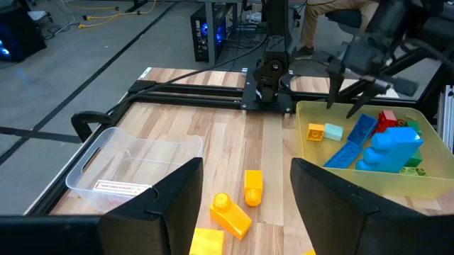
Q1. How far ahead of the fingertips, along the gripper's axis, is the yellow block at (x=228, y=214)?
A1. 18.8 cm in the pointing direction.

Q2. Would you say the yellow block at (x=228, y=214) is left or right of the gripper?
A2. Left!

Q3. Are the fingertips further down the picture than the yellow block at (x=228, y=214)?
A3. No.

